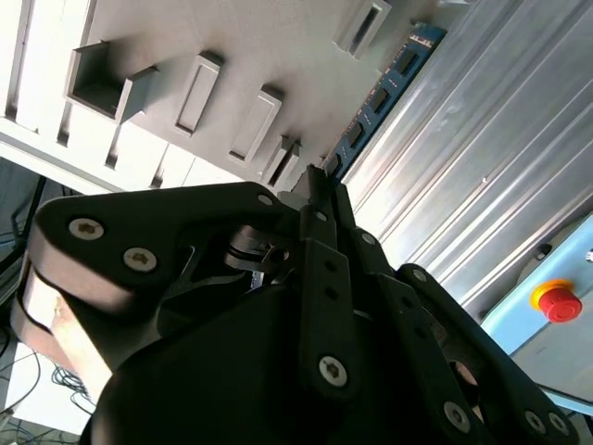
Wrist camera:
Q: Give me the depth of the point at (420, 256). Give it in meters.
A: 0.348 m
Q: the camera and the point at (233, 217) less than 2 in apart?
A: nope
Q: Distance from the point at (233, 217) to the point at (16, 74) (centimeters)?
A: 27.2 cm
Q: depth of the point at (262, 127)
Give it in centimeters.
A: 26.8 cm
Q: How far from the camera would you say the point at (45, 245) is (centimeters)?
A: 7.0 cm
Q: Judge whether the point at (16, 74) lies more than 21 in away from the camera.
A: nope
